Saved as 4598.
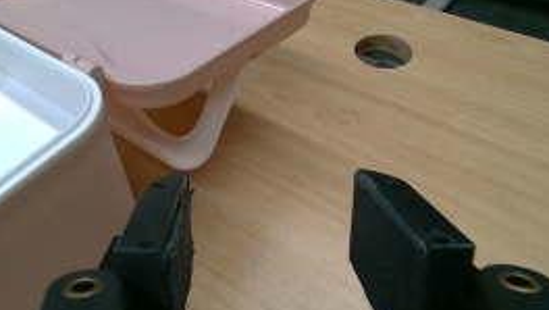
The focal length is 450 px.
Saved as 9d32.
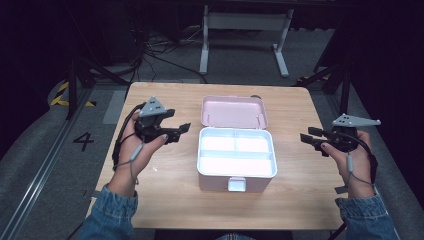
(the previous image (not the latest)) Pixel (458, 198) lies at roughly 31 centimeters from the camera.
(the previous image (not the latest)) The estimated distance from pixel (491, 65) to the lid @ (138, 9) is 29 centimeters.
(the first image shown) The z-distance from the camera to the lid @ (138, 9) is 31 centimeters.
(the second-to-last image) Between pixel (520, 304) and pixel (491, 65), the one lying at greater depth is pixel (491, 65).
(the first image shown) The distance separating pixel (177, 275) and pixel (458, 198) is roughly 27 centimeters.
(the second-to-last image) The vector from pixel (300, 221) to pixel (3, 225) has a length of 18 centimeters.
